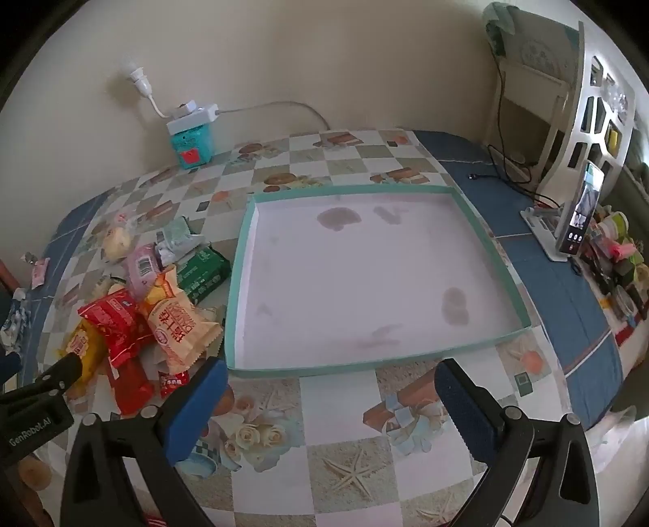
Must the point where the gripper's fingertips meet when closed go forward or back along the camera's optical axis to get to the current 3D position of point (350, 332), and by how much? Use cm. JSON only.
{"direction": "forward", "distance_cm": 10.1}

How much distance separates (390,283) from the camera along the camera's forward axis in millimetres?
260

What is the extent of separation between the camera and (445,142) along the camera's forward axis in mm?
489

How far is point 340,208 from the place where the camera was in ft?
1.09

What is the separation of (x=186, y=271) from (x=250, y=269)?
7.6 centimetres

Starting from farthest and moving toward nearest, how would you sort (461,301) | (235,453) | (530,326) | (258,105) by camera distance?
1. (258,105)
2. (461,301)
3. (530,326)
4. (235,453)

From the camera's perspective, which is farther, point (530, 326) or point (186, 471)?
point (530, 326)

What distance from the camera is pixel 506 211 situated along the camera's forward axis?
0.34 metres

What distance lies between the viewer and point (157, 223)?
34.7 centimetres

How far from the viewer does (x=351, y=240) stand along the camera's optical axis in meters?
0.30

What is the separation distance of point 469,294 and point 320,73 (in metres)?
0.52

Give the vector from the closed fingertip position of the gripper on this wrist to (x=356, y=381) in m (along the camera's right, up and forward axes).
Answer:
(0.023, -0.047, 0.076)

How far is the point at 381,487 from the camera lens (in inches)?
5.78

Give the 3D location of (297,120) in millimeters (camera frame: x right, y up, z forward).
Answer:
(-72, 384, 482)

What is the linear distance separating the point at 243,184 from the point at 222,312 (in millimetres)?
251

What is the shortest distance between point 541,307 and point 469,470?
0.22 metres

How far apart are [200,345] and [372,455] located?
0.17 metres

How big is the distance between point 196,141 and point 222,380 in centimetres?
51.6

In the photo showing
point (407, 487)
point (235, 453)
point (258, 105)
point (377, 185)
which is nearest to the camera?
point (407, 487)

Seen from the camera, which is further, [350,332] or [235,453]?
[350,332]

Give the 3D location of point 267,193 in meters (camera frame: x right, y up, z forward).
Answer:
(-0.083, 0.124, 0.311)

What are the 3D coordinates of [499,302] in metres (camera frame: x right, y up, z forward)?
(0.198, -0.019, 0.240)

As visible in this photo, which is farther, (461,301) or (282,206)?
(282,206)

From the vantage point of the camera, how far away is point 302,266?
0.907ft

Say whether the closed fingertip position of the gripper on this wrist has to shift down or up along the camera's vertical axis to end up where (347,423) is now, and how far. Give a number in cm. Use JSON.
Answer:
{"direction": "down", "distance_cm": 7.7}

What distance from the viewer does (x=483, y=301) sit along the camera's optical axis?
0.795 feet

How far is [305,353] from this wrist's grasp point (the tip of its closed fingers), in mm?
97
